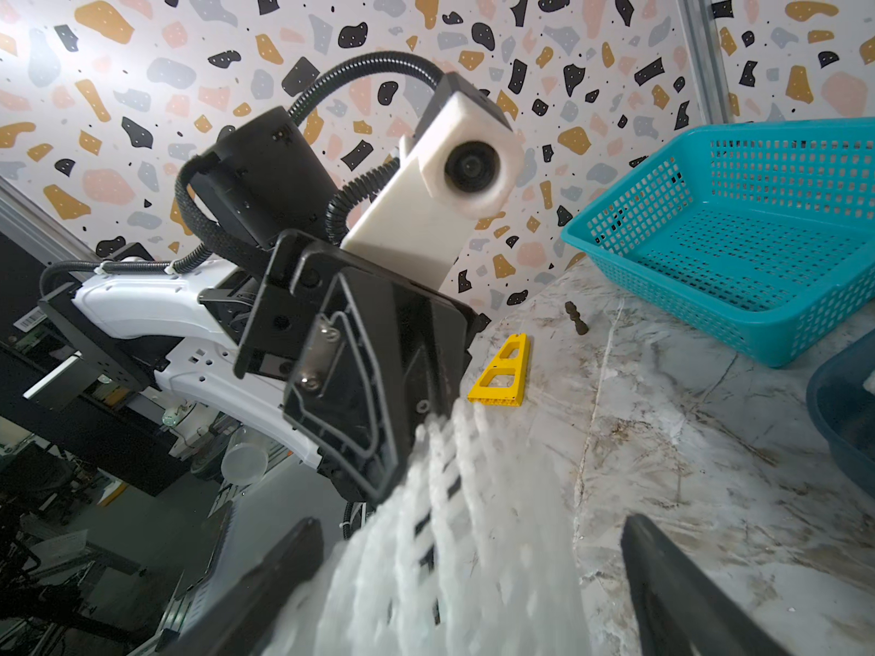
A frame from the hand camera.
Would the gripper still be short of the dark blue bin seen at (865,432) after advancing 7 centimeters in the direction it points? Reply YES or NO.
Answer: YES.
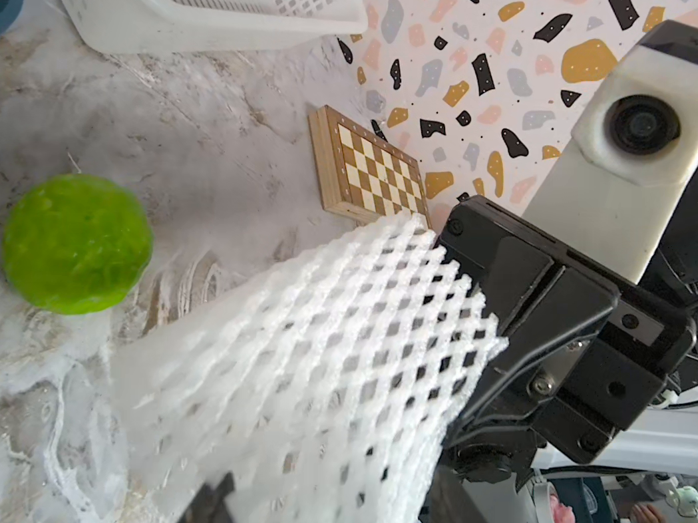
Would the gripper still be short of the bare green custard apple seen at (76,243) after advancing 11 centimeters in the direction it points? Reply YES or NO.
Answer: YES.
